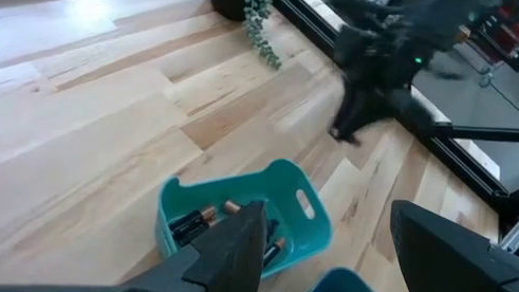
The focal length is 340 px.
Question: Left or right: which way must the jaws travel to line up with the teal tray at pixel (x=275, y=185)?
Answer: left

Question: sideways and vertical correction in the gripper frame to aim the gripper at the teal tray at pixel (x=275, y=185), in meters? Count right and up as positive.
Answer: [-0.041, -0.101]

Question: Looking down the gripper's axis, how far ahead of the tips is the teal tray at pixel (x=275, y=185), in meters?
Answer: 0.245

